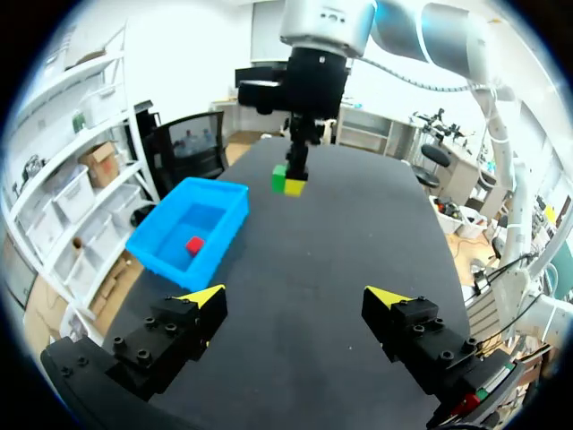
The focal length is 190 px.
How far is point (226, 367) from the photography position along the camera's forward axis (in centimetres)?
18.5

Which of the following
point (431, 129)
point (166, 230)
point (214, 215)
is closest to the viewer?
point (166, 230)

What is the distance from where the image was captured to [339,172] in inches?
23.91

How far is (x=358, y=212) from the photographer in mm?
455

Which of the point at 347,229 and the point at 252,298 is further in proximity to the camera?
the point at 347,229

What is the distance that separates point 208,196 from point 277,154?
0.362m

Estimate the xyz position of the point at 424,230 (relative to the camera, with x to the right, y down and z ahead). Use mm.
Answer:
(355, 31, 426)

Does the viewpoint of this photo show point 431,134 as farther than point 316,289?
Yes

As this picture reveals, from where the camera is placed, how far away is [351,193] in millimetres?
521

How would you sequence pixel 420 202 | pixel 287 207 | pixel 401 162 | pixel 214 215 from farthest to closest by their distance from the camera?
pixel 401 162
pixel 420 202
pixel 287 207
pixel 214 215

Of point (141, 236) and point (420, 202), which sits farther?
point (420, 202)

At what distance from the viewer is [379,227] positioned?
41.9cm

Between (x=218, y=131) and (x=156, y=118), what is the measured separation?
2.887 ft

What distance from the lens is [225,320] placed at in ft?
0.787

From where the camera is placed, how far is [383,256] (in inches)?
14.00

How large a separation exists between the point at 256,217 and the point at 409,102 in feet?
10.330

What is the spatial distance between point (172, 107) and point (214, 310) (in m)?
2.370

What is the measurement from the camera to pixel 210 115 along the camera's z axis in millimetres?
887

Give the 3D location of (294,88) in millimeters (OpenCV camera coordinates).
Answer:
(0, -129, 154)

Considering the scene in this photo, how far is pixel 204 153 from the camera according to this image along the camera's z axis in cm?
108.0

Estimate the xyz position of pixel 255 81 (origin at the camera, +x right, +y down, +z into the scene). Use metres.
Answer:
(-0.042, -0.147, 0.160)

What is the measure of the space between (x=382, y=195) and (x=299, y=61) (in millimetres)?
481

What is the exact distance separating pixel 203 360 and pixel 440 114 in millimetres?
2543
